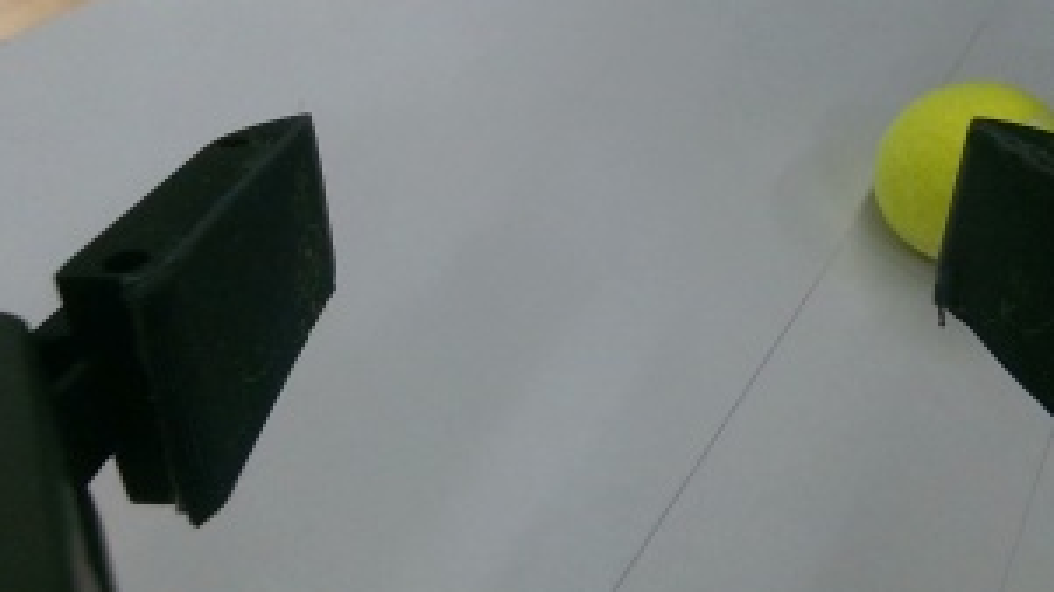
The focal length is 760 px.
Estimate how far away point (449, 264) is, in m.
0.262
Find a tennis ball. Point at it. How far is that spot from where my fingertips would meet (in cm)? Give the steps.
Where the fingertips would meet: pixel (621, 191), depth ~ 10.8 cm
Tennis ball: pixel (919, 145), depth ~ 26.5 cm
Ahead = object depth - fingertip depth = 26.5 - 10.8 = 15.7 cm
Right of the fingertips ~ 11.1 cm
Down from the fingertips ~ -2.3 cm
Total distance = sqrt(ahead**2 + right**2 + down**2) = sqrt(15.7**2 + 11.1**2 + (-2.3)**2) = 19.4 cm
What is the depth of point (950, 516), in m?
0.236
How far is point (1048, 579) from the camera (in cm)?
22.8
